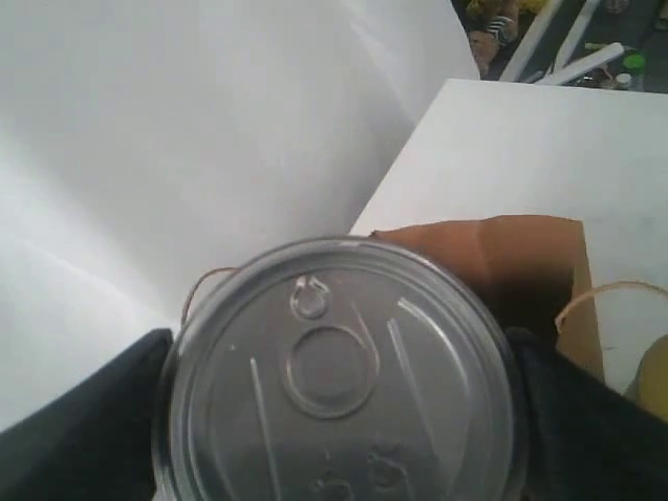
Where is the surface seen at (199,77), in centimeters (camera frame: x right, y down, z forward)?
(-15.4, -20.0, 58.7)

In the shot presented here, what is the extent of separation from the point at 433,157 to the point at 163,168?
0.399 metres

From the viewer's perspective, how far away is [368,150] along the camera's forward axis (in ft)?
2.687

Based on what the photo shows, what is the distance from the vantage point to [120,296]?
1.977 ft

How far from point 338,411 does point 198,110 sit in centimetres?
57.0

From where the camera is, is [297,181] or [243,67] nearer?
[243,67]

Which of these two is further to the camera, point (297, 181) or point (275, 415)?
point (297, 181)

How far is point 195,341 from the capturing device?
9.3 cm

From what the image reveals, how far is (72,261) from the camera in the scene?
0.553 m

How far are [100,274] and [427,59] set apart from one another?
1.986 feet

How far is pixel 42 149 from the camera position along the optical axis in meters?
0.498

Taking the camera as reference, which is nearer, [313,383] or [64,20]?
[313,383]

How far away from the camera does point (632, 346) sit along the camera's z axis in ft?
1.717

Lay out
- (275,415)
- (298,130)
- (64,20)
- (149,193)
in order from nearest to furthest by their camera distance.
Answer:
(275,415), (64,20), (149,193), (298,130)

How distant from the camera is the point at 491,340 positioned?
90 mm

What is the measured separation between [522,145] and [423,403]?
0.697m

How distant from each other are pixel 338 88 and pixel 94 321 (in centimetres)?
44.3

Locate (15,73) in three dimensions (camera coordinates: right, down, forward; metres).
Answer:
(-0.288, -0.160, 0.463)

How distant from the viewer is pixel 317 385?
9.0 centimetres

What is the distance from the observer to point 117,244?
0.577 metres

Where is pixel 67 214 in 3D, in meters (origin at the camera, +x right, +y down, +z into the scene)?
(-0.273, -0.037, 0.532)

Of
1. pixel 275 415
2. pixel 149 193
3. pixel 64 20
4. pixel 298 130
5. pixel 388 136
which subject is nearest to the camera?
pixel 275 415

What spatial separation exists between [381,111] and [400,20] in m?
0.138
